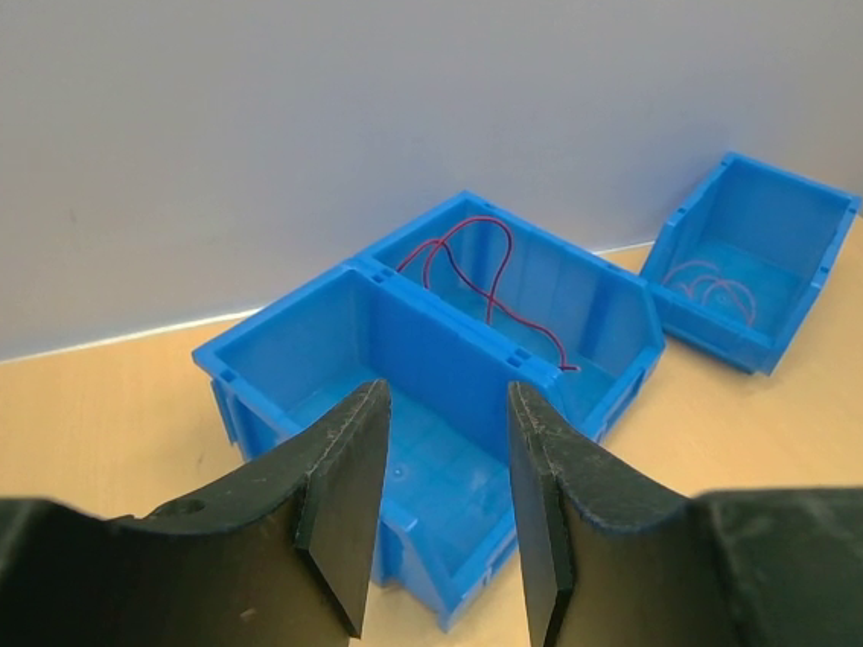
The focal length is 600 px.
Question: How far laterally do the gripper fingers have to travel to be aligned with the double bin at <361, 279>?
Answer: Estimate: 82 mm left.

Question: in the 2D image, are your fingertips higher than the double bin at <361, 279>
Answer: No.

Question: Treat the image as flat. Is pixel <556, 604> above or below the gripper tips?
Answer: In the image, pixel <556, 604> is below the gripper tips.

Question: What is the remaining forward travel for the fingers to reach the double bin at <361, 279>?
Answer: The double bin at <361, 279> is 255 mm ahead.

